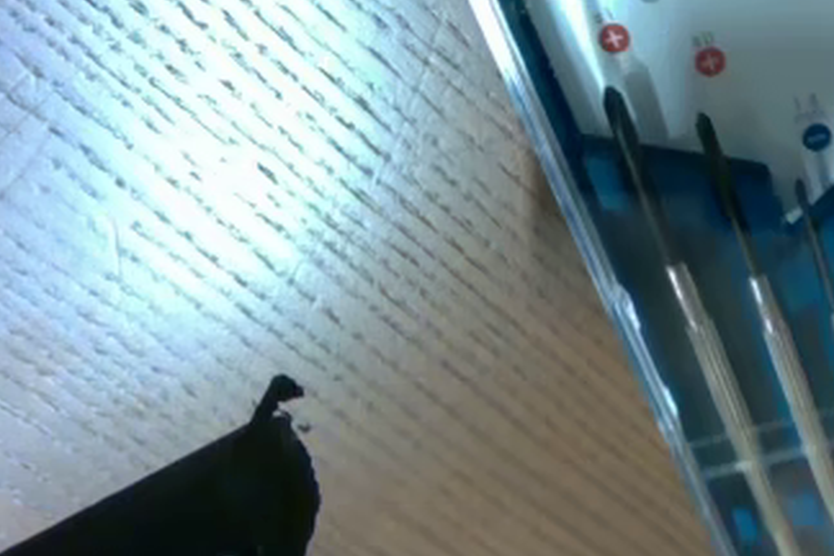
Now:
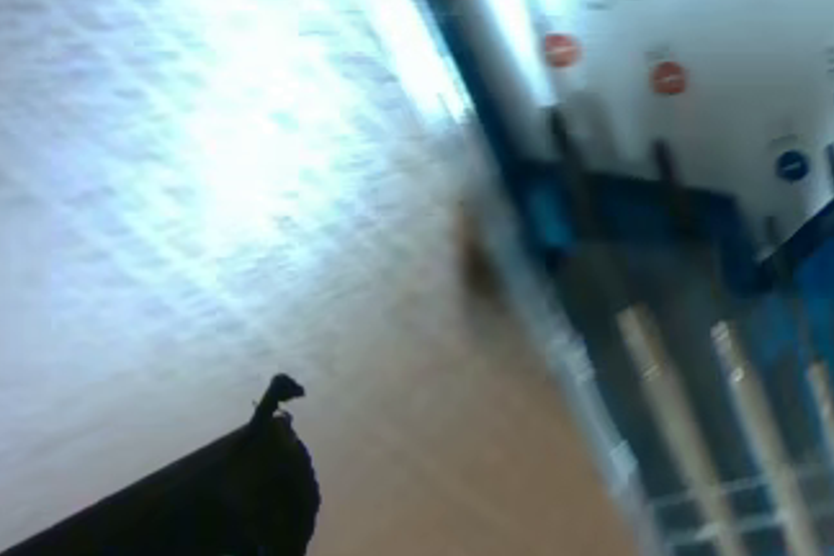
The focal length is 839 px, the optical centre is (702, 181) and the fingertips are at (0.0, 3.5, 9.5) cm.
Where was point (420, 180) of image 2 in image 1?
[489, 154]
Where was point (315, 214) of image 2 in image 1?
[391, 187]
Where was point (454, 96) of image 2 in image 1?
[524, 79]
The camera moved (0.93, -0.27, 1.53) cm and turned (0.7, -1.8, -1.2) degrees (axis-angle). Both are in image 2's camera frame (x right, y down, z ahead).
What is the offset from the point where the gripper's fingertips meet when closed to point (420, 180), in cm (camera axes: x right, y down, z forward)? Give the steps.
Same point in image 1: (489, 154)
Lens distortion: small
Without the rotation = (489, 154) rotated by (-0.7, 1.8, 1.2) degrees = (517, 160)
Disparity in x = 517 − 420 = 97 px
Pixels from centre = 517 − 702 = -185 px
Depth = (focal length × move right − pixels from centre × move ahead) ÷ disparity = (839 × 0.93 − (-185) × 1.53) ÷ 97 = (780.27 − (-283.05)) ÷ 97 = 1063.32 ÷ 97 = 11.0 cm
Right of the camera = (x − centre x) × depth ÷ focal length = (420 − 702) × 11.0 ÷ 839 = -3.7 cm
Down from the camera = (y − centre y) × depth ÷ focal length = (180 − 181) × 11.0 ÷ 839 = 0.0 cm
Offset = (right, down, depth) − fingertips = (-3.7, 0.0, 11.0) − (0.0, 3.5, 9.5) = (-3.7, -3.5, 1.5) cm
Would the fingertips close on that exact spot? no
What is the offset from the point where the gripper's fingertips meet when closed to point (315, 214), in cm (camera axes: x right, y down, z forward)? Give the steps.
Same point in image 1: (391, 187)
Lens distortion: small
Without the rotation = (391, 187) rotated by (-0.7, 1.8, 1.2) degrees = (420, 191)
Disparity in x = 420 − 315 = 105 px
Pixels from centre = 420 − 702 = -282 px
Depth = (focal length × move right − pixels from centre × move ahead) ÷ disparity = (839 × 0.93 − (-282) × 1.53) ÷ 105 = (780.27 − (-431.46)) ÷ 105 = 1211.73 ÷ 105 = 11.5 cm
Right of the camera = (x − centre x) × depth ÷ focal length = (315 − 702) × 11.5 ÷ 839 = -5.3 cm
Down from the camera = (y − centre y) × depth ÷ focal length = (214 − 181) × 11.5 ÷ 839 = 0.5 cm
Offset = (right, down, depth) − fingertips = (-5.3, 0.5, 11.5) − (0.0, 3.5, 9.5) = (-5.3, -3.0, 2.0) cm
Would the fingertips close on that exact spot? no
